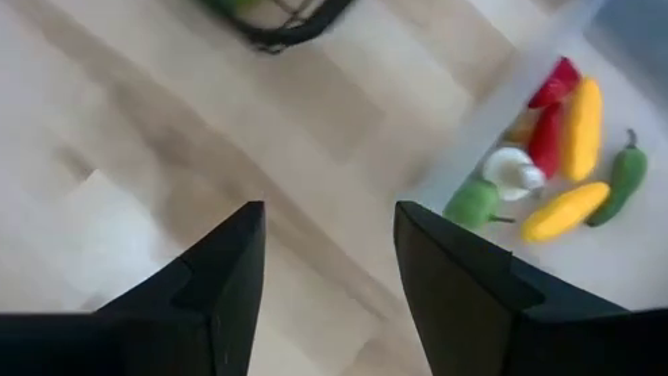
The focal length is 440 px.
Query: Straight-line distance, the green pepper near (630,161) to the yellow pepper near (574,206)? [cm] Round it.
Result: Roughly 5 centimetres.
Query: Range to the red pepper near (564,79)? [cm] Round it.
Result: The camera is 25 centimetres from the red pepper near (564,79).
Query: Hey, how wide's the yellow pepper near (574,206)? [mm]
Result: It measures about 19 millimetres.
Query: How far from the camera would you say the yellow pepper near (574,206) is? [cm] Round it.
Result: 25 centimetres or so.
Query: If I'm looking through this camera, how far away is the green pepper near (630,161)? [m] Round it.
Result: Its depth is about 0.26 metres.
